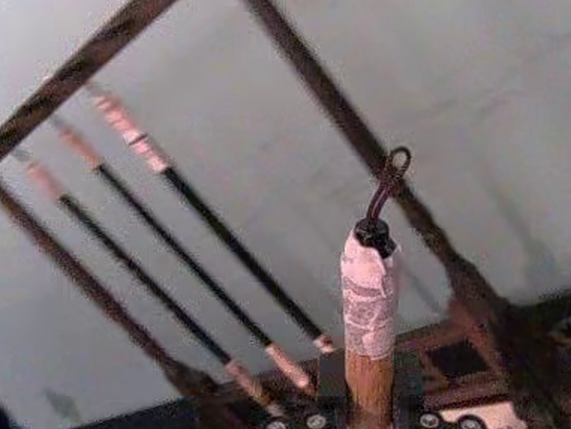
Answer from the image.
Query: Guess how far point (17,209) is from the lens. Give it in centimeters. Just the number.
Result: 41.4
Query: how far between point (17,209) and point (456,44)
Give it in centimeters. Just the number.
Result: 31.0
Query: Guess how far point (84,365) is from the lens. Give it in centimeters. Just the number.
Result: 80.5
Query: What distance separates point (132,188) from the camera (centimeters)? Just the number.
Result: 55.0
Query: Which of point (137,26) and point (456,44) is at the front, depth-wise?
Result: point (137,26)
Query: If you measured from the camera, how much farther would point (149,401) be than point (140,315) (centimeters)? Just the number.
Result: 12.1
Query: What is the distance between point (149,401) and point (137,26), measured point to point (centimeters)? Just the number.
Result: 62.9
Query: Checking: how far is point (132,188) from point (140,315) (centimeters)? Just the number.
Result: 19.5
